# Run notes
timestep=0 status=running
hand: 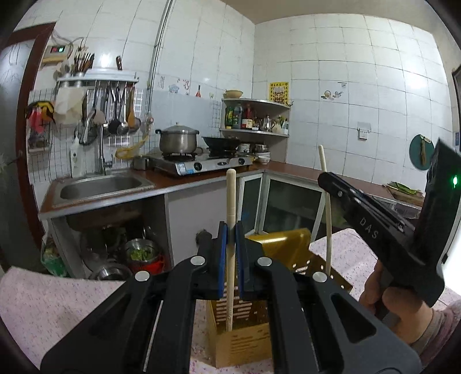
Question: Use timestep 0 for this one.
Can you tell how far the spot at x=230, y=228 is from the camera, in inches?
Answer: approx. 4.7 inches

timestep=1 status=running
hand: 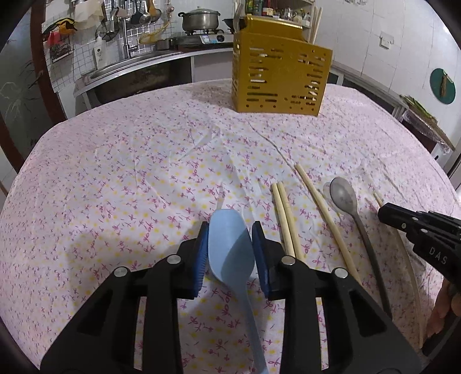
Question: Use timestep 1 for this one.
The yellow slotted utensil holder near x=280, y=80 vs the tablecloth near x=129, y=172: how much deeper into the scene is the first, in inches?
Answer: approx. 2.2 inches

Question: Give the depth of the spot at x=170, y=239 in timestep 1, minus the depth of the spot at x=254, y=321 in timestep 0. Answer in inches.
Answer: -3.2 inches

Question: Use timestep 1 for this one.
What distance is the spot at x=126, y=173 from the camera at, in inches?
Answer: approx. 6.7 inches

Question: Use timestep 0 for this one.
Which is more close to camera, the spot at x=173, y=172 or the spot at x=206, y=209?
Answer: the spot at x=173, y=172

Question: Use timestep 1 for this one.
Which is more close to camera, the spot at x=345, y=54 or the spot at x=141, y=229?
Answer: the spot at x=141, y=229

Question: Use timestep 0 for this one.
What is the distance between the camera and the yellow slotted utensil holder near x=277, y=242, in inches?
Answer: approx. 7.1 inches

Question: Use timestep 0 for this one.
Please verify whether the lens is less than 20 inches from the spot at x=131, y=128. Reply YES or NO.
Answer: NO

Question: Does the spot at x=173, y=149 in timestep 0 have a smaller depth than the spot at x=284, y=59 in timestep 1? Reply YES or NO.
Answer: NO

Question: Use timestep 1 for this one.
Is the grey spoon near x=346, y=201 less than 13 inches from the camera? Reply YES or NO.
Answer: YES

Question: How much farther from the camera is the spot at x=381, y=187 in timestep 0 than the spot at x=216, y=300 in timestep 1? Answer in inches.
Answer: 43.1 inches

